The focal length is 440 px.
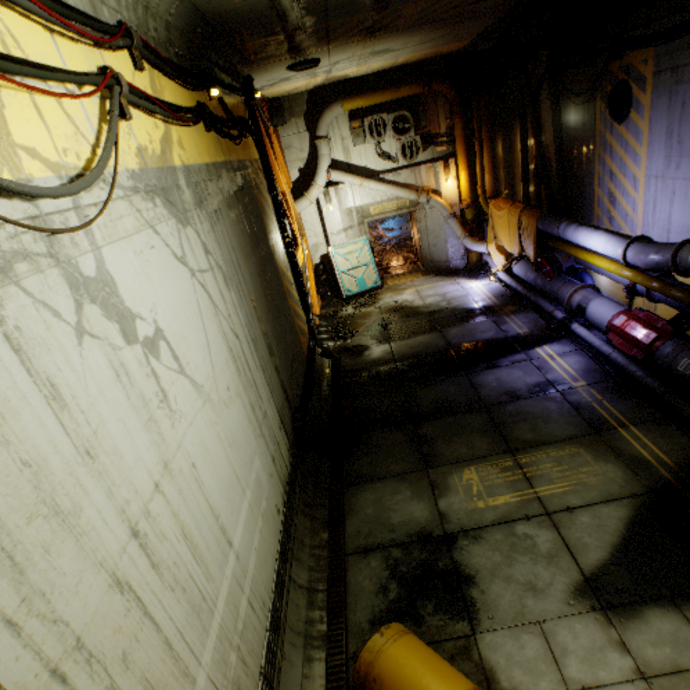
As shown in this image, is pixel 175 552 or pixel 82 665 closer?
pixel 82 665

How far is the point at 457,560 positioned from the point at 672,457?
3.76 metres

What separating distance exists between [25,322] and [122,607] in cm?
170

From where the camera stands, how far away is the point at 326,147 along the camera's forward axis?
52.7 feet

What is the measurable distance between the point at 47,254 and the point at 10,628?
1.97 metres

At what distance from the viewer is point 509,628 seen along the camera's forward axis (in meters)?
4.75

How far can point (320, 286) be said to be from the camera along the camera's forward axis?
18294mm

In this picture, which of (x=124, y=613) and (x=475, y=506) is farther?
(x=475, y=506)

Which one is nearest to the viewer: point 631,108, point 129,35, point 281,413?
point 129,35

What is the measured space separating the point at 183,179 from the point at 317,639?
18.7ft

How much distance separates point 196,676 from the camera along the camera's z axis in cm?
307

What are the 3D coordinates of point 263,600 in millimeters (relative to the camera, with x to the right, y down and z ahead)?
(-865, 2758, 4620)

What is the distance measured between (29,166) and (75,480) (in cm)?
186

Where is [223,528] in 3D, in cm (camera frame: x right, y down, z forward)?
(-113, 174, 411)

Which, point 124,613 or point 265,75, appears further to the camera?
point 265,75

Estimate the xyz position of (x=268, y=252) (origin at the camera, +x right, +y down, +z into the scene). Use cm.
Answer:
(-155, -185, 934)

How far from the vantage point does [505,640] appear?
15.2ft

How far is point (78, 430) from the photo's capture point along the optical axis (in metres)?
2.60

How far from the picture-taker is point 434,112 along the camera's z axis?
53.4 feet

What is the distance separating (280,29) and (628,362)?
8.86 metres

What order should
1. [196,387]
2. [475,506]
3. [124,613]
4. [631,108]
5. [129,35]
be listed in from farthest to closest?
1. [631,108]
2. [475,506]
3. [129,35]
4. [196,387]
5. [124,613]

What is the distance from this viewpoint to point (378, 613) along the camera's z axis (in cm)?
532

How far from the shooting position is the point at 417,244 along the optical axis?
62.8 feet
